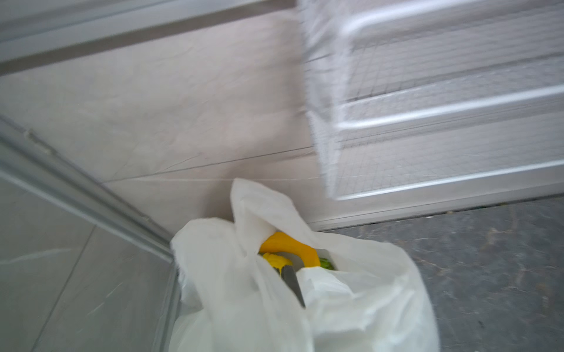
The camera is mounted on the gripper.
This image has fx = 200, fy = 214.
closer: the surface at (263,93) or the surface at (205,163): the surface at (263,93)
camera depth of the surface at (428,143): 31 centimetres
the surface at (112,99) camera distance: 21 centimetres
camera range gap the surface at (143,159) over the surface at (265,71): 8 centimetres
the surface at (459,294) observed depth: 33 centimetres
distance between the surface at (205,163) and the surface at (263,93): 14 centimetres
